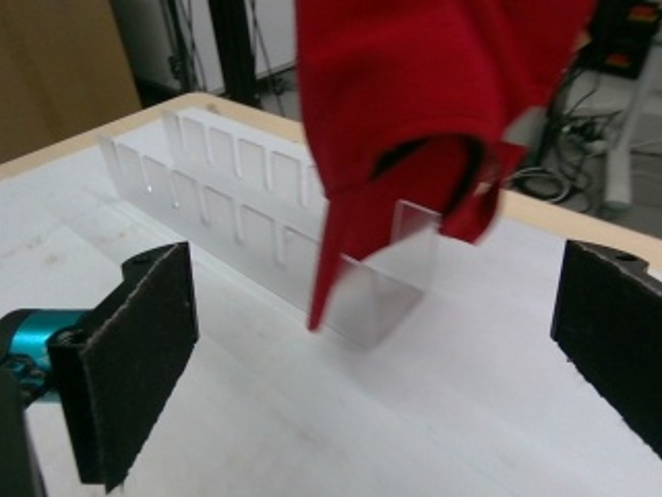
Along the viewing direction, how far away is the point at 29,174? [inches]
18.7 inches.
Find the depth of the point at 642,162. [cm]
170.7 centimetres.
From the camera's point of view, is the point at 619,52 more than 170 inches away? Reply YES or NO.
NO.
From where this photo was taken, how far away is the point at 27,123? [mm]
1645 millimetres.
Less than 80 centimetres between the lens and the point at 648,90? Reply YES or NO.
NO.
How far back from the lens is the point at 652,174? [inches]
64.4 inches.
